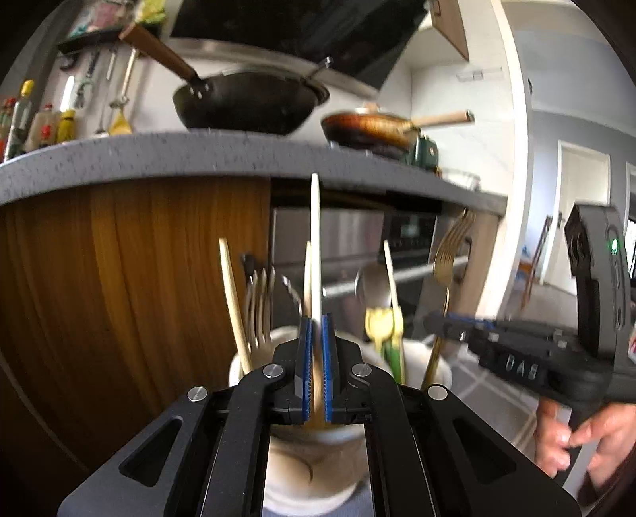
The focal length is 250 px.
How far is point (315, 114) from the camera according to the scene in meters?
0.84

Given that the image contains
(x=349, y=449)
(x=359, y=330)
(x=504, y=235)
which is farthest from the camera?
(x=504, y=235)

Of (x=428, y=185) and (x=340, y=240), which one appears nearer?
(x=340, y=240)

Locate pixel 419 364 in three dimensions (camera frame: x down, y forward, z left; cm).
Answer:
(8.7, 18.4, -8.7)

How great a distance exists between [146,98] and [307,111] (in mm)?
531

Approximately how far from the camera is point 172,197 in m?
0.21

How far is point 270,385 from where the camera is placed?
0.236 ft

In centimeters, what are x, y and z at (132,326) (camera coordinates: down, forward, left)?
(7.5, 22.0, 21.8)

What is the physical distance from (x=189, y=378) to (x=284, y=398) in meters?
0.30

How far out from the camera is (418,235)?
478mm

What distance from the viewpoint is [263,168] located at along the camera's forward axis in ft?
0.77

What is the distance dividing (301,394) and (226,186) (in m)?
0.23

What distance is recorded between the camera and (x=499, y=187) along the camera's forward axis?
81.9cm

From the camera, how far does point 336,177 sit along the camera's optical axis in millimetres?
288

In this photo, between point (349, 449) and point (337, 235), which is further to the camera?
point (337, 235)

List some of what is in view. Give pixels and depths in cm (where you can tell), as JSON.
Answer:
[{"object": "silver fork", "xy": [260, 306]}, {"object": "cream ceramic holder", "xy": [314, 473], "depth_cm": 8.4}, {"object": "gold fork", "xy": [451, 254]}, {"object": "yellow-green spoon", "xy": [379, 326], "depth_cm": 18.9}, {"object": "pale wooden chopstick", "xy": [315, 246]}]

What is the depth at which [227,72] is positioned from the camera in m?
0.32

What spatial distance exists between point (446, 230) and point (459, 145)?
0.72m
